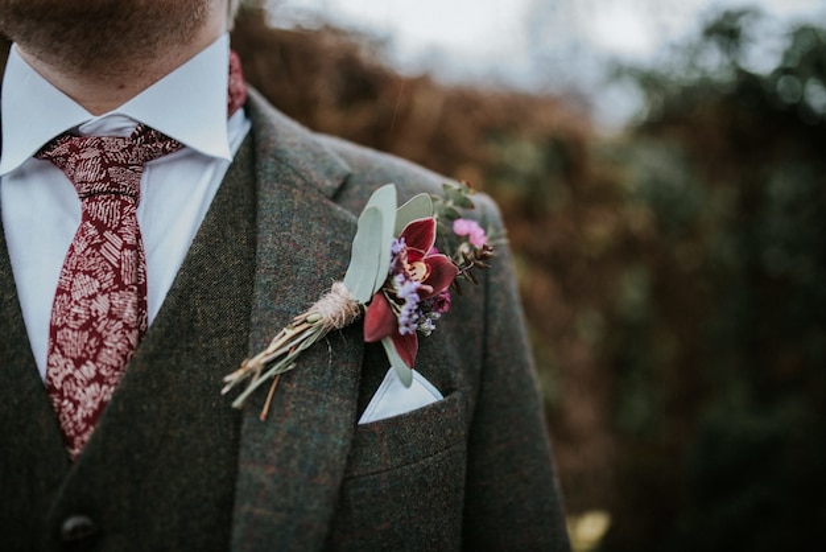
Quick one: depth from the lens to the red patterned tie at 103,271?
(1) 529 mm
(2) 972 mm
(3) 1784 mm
1
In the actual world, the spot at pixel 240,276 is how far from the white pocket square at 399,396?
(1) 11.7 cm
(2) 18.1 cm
1
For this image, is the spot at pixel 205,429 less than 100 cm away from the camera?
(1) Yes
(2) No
1
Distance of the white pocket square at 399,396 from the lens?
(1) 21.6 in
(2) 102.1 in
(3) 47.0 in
1
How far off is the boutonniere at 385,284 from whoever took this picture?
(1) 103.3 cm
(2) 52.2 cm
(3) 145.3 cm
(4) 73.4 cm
2
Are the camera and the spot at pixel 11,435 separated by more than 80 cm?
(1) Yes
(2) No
2
